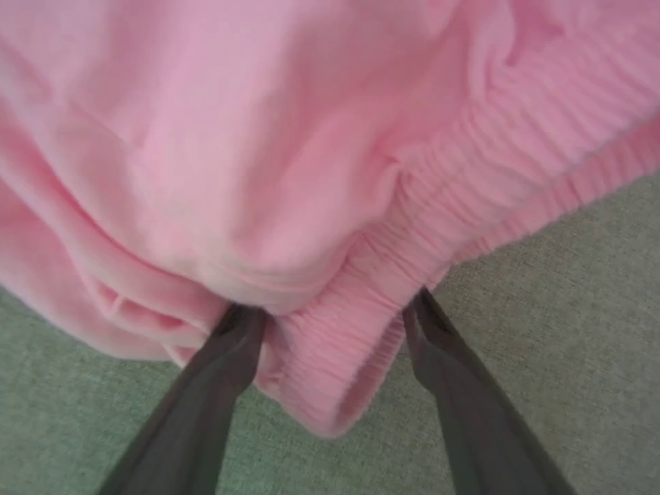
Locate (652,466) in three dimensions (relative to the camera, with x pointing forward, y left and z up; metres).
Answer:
(0.120, -0.126, -0.086)

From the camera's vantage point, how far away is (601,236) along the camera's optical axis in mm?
124

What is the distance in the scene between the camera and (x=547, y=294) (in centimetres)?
11.9

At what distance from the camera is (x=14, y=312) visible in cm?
10.7

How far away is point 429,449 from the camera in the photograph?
0.370 feet

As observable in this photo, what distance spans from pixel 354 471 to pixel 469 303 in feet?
0.223

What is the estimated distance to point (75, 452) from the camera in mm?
107

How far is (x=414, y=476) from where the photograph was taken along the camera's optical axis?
0.368ft

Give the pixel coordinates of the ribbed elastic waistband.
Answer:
[529,124]

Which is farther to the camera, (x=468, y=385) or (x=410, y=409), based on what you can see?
(x=410, y=409)

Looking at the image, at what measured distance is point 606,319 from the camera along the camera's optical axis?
0.396 ft

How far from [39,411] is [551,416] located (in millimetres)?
171

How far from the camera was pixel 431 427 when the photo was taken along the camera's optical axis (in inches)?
4.43

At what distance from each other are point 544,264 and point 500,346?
0.035 meters

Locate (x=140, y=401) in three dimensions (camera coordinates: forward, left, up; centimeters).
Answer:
(10.7, 5.9, -4.8)

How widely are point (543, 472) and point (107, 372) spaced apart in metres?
0.117

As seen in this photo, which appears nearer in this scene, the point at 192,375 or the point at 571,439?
the point at 192,375
